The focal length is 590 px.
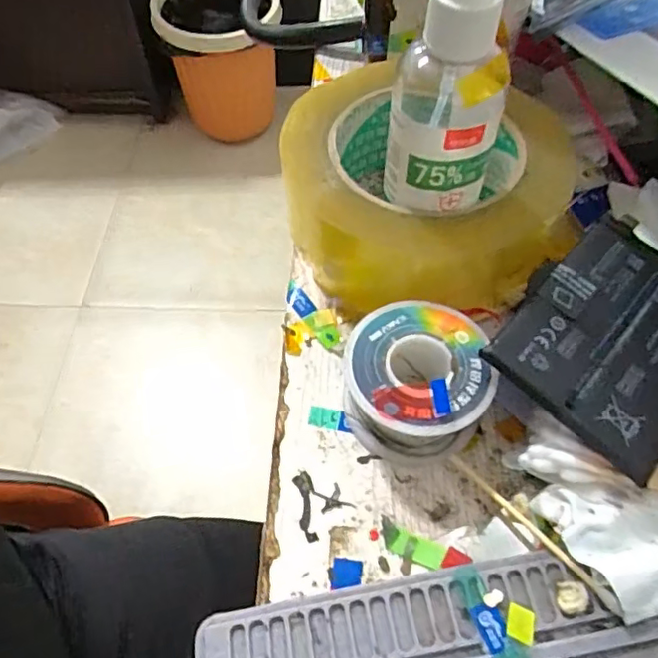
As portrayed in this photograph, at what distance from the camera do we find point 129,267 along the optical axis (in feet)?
3.98

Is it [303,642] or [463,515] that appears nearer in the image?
[303,642]

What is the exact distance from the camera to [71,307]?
3.851 feet

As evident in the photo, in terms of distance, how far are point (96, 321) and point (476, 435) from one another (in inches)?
42.32

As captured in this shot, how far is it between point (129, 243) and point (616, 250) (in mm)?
1157

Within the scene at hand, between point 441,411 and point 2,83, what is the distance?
5.258 feet

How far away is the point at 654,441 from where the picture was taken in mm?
192

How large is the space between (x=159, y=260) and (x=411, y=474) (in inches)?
42.46

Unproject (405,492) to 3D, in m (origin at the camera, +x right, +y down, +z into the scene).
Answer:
(0.028, 0.060, 0.216)

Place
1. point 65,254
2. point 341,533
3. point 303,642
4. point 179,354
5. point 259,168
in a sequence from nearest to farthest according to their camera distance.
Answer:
point 303,642 → point 341,533 → point 179,354 → point 65,254 → point 259,168

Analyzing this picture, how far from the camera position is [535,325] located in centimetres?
20.6

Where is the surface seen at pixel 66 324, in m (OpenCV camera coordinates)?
(-0.520, -0.009, 1.161)

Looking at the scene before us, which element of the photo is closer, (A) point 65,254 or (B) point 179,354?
(B) point 179,354

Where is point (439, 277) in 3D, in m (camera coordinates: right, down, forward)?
(0.046, -0.021, 0.244)

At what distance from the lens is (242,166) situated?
4.703 feet

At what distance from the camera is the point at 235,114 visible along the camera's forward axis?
148.4 cm

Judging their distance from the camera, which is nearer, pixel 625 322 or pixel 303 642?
pixel 303 642

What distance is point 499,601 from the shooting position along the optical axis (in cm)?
18.7

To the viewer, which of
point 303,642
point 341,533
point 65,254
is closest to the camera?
point 303,642

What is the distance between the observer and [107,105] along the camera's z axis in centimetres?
149.4

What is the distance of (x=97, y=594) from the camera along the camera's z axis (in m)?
0.39

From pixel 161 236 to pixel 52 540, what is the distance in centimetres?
90.9

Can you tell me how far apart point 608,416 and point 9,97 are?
5.161 ft
